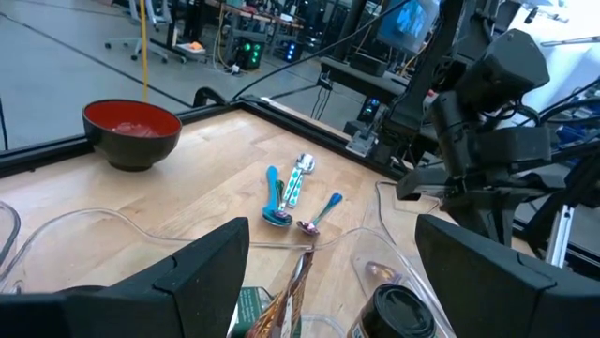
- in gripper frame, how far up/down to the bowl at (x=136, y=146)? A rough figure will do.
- The gripper should go 0.04m down.
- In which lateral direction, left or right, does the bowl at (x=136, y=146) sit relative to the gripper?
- Going by the photo, left.
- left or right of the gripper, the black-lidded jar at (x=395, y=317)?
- Right, that's it.
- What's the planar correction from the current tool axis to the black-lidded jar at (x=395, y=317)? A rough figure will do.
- Go 0.05m to the right and 0.10m down.
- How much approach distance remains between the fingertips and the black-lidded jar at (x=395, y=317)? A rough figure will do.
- Approximately 0.05m.
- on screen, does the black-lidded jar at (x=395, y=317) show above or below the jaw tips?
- The black-lidded jar at (x=395, y=317) appears below the jaw tips in the 2D image.
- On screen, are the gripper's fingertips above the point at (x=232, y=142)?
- No.
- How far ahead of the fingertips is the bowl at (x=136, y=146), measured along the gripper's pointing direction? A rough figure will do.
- Roughly 0.25m.
